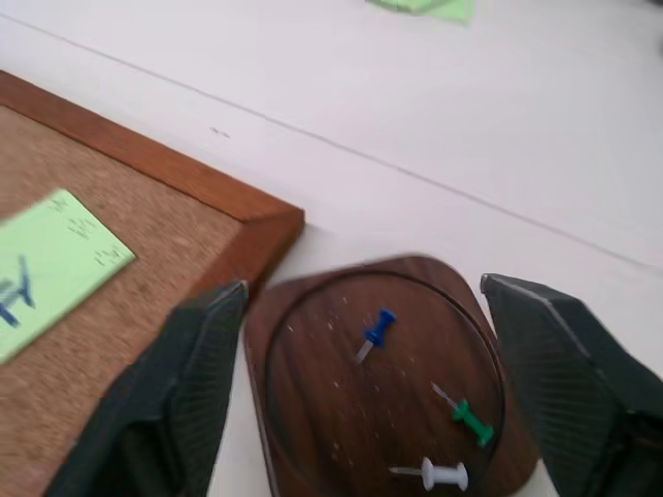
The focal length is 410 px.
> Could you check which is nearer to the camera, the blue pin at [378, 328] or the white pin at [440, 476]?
Looks like the white pin.
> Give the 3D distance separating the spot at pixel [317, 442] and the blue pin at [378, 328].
Best guess: 0.044 m.
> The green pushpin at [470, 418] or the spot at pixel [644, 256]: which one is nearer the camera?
Closer: the green pushpin at [470, 418]
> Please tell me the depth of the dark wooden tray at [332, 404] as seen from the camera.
Approximately 0.136 m.
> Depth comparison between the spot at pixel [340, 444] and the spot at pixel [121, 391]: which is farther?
Probably the spot at pixel [340, 444].
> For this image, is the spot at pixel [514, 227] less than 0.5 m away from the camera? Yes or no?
yes
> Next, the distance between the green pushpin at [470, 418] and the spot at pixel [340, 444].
About 0.045 m.
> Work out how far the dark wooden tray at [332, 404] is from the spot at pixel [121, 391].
Straight line: 0.087 m.
